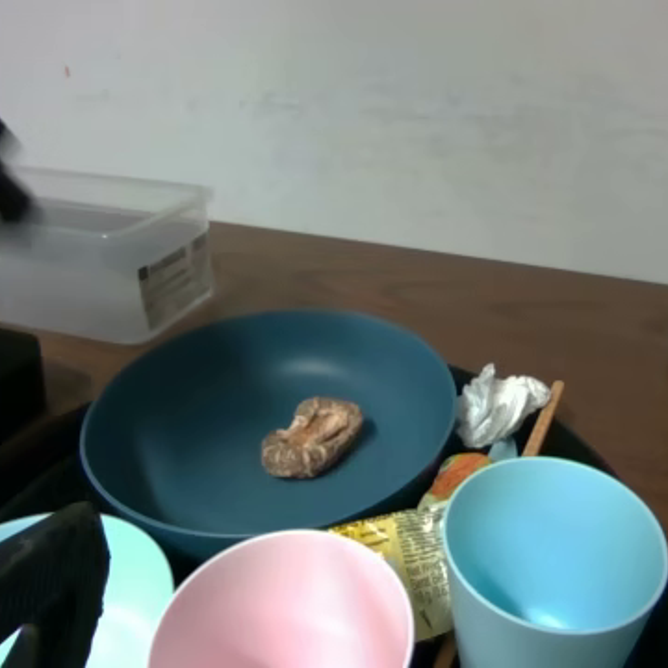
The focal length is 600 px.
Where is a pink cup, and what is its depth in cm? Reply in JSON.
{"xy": [295, 600], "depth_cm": 21.2}
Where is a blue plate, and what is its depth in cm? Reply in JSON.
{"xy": [184, 414], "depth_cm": 37.8}
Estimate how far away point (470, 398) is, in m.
0.340
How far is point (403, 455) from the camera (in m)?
0.345
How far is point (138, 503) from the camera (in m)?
0.306
